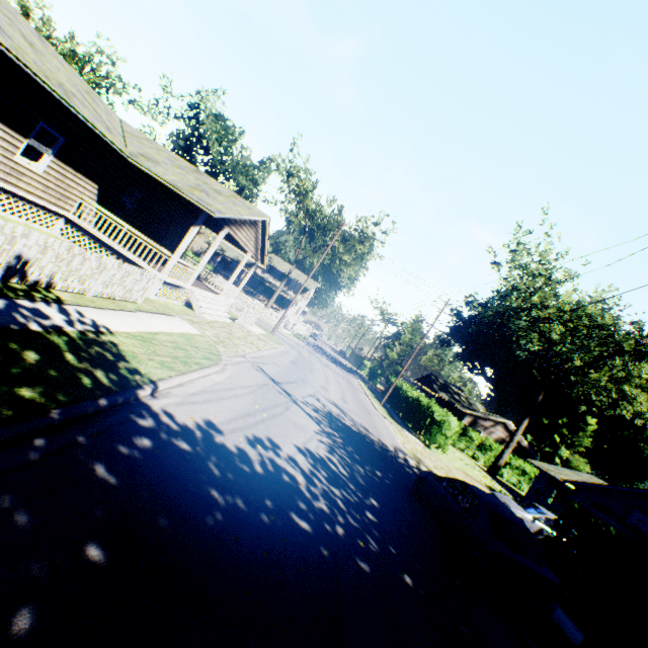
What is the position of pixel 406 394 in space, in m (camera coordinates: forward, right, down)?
(33.06, 8.42, 7.18)

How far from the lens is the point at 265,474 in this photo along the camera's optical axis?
6242 millimetres

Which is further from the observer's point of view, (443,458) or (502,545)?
(443,458)

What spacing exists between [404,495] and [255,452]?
19.4ft

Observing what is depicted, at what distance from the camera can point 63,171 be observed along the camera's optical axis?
41.5 ft

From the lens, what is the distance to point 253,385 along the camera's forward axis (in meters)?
11.3

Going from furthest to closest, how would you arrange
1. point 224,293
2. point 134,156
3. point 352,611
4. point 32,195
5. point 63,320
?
point 224,293, point 134,156, point 32,195, point 63,320, point 352,611

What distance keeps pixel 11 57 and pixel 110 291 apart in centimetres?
635

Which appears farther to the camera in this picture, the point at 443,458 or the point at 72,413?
the point at 443,458

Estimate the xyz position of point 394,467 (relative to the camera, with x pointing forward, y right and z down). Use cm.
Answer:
(1263, 274, 559)

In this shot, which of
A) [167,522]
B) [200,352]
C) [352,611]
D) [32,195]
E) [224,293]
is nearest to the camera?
[167,522]

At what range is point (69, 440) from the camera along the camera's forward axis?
4098 mm

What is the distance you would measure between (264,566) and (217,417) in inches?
144

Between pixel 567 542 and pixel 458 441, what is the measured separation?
30062 mm

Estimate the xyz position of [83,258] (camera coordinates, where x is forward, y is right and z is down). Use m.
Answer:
(8.40, -6.23, -1.69)

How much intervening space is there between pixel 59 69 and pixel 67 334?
12.8 meters

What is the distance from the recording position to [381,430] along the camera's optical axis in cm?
1833

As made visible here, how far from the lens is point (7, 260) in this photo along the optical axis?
6688mm

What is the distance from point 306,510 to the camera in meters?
5.93

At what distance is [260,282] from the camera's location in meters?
60.1

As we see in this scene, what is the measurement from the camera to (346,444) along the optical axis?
37.7 feet

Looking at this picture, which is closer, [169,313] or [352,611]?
[352,611]

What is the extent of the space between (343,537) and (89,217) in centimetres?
1566
